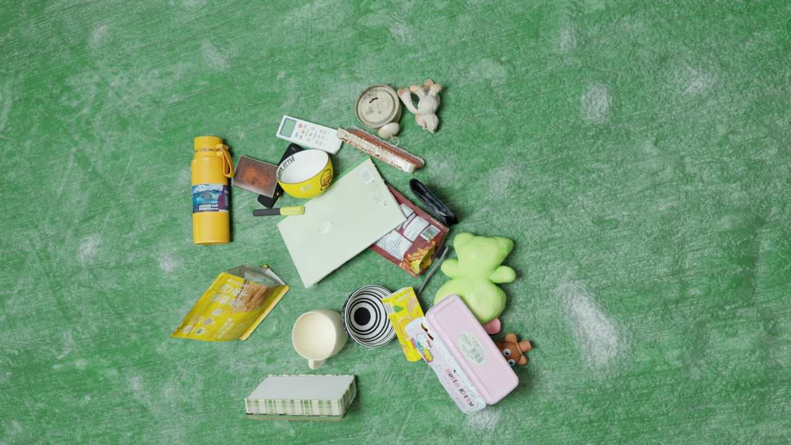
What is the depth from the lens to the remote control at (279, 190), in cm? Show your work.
Opposite edges: (299, 145), (263, 205)
Real span across the view ≈ 15.2 cm
Span in the image = √((299 − 263)² + (205 − 145)²) = 70 px
Focal length ≈ 570 px
Distance = focal length × real span / span in the image = 570 × 15.2 / 70 = 123.8 cm
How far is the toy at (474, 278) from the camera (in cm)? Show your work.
Opposite edges: (510, 238), (479, 323)
Real span across the view ≈ 17.0 cm
Span in the image = √((510 − 479)² + (323 − 238)²) = 90 px
Distance = focal length × real span / span in the image = 570 × 17.0 / 90 = 107.7 cm
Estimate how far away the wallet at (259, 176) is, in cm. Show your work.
Opposite edges: (233, 176), (280, 190)
Real span across the view ≈ 10.5 cm
Span in the image = √((280 − 233)² + (190 − 176)²) = 49 px
Distance = focal length × real span / span in the image = 570 × 10.5 / 49 = 122.1 cm
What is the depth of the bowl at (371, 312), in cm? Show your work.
Opposite edges: (368, 285), (368, 347)
Real span across the view ≈ 12.4 cm
Span in the image = 347 − 285 = 62 px
Distance = focal length × real span / span in the image = 570 × 12.4 / 62 = 114.0 cm
